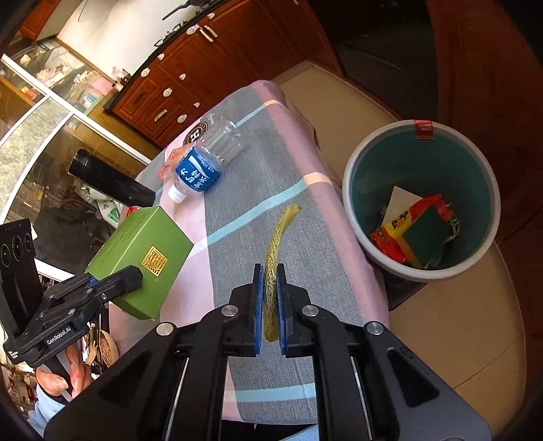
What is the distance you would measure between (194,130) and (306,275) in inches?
17.69

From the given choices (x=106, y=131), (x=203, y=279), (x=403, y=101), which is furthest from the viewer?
(x=106, y=131)

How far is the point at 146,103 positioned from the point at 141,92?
0.307 ft

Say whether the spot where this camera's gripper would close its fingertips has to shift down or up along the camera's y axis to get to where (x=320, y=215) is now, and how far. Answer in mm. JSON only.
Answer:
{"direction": "up", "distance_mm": 40}

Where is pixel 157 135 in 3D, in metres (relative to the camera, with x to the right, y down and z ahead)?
(-0.827, -0.623, 1.318)

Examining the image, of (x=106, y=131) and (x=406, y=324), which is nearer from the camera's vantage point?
(x=406, y=324)

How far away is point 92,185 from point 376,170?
572 mm

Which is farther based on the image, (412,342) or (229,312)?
(412,342)

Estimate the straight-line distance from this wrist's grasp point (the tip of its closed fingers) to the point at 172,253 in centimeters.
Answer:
11.1

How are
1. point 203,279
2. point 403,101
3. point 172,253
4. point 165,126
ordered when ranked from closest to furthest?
point 172,253 < point 203,279 < point 403,101 < point 165,126

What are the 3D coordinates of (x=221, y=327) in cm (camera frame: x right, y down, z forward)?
(-1.7, 4.0, 6.8)

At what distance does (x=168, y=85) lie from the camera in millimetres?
1044

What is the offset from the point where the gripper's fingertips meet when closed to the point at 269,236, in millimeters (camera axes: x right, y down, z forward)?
(0, -16, 105)

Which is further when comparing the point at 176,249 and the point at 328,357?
the point at 176,249

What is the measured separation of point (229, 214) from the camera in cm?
28.6

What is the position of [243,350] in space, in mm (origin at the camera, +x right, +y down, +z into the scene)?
(-9, 48, 65)

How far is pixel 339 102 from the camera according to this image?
0.921 meters

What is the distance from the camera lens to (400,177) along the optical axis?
347mm

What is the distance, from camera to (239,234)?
0.261 m

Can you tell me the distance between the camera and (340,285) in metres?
0.174

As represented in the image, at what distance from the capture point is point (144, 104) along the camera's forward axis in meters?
1.085

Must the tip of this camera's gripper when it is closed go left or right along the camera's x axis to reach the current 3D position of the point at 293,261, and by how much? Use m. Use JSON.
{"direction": "right", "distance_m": 0.024}

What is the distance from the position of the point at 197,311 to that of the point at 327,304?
171 mm

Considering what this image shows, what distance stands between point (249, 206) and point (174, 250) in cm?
11.5

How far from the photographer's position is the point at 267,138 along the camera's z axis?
30.4 cm

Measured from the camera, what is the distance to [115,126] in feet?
3.524

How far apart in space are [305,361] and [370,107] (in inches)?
40.66
